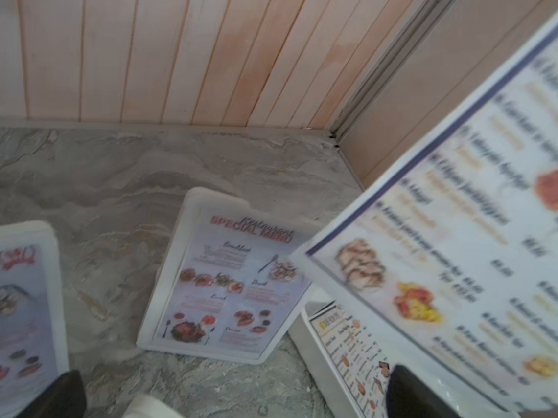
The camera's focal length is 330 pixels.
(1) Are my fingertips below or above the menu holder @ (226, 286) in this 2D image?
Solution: below
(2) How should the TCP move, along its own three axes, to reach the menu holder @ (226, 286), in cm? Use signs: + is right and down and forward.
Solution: -0.8, 14.4, 20.1
